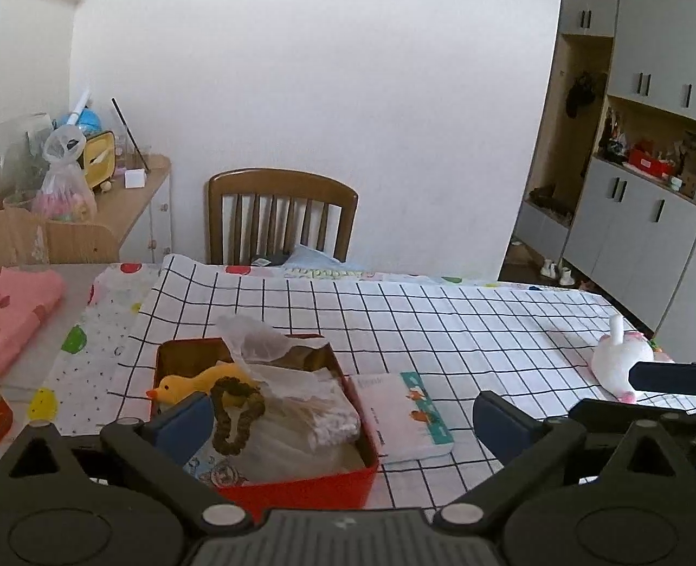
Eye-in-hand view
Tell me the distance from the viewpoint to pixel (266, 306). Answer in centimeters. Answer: 58.0 centimetres
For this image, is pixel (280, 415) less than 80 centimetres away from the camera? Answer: yes
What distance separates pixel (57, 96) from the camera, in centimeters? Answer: 84.8 centimetres
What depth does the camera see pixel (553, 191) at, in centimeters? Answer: 298.8 centimetres
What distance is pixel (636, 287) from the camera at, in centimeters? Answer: 205.2 centimetres
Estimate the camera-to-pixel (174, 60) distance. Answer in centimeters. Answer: 99.1 centimetres
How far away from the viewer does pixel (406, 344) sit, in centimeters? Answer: 54.8 centimetres
